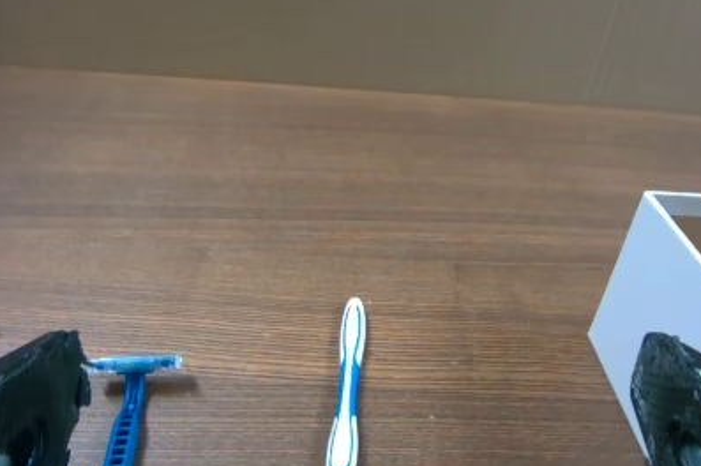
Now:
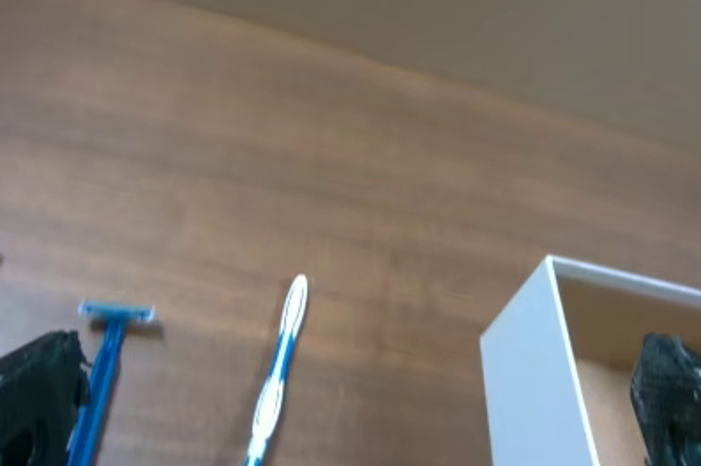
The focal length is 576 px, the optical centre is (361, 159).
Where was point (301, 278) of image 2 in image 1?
[354, 300]
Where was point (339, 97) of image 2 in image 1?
[360, 127]
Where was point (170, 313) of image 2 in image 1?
[203, 360]
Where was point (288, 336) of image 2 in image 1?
[351, 363]
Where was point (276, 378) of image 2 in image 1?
[346, 414]
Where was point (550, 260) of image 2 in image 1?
[651, 195]
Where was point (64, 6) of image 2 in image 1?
[61, 93]
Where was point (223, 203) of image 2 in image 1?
[250, 240]
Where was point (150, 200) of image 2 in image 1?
[167, 248]
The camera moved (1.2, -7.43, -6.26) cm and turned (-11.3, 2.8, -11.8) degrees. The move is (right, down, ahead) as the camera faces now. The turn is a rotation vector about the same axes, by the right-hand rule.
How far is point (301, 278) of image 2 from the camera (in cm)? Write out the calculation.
Match in image 1: (354, 300)
Lens distortion: small
Without the rotation = (354, 300) rotated by (11.3, -2.8, 11.8) degrees = (310, 178)
Parallax in y = 178 - 278 = -100 px
Pixels from centre = 178 - 159 = 19 px
Depth = (focal length * move down - pixels from centre * move ahead) / parallax = (576 * (-7.43) - 19 * (-6.26)) / (-100) = (-4279.68 - (-118.94)) / (-100) = -4160.74 / (-100) = 41.6 cm
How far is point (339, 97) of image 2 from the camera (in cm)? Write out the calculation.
Match in image 1: (360, 127)
Lens distortion: small
Without the rotation = (360, 127) rotated by (11.3, -2.8, 11.8) degrees = (350, 9)
Parallax in y = 9 - 97 = -88 px
Pixels from centre = 9 - 159 = -150 px
Depth = (focal length * move down - pixels from centre * move ahead) / parallax = (576 * (-7.43) - (-150) * (-6.26)) / (-88) = (-4279.68 - 939) / (-88) = -5218.68 / (-88) = 59.3 cm
